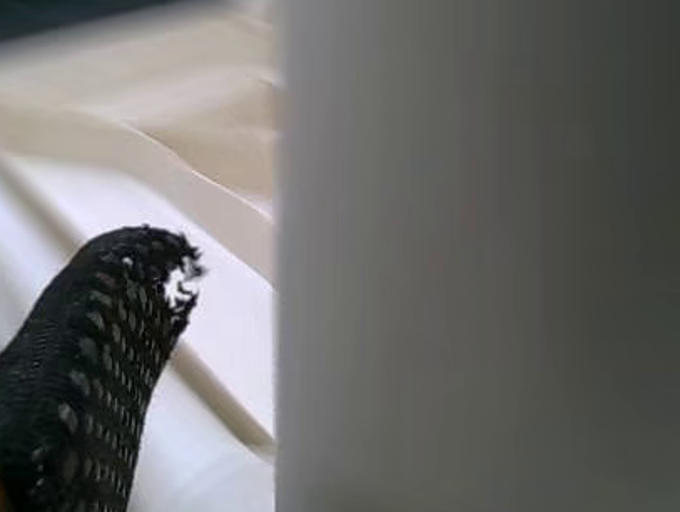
Can you tell how far point (181,215) is from the camera (centimetres)?
Answer: 32.8
Point (44,507) — depth (centimetres)?
Answer: 5.9
Find the depth of point (573,291). Give it in centimetres.
Answer: 5.7
How far are point (573,291) and point (482,134) from each other (centimetres)?
Answer: 1.5
Tell me the distance from the camera to point (635,119). Give it in centimetres.
Answer: 5.0
i need the depth for point (482,134)
Give it in centimetres.
Answer: 5.3
is the camera less than 20 centimeters away from point (176,238)
Return a boolean.
Answer: true
Where along the depth axis is point (398,49), counting from the camera (centimetres)?
Answer: 5.3
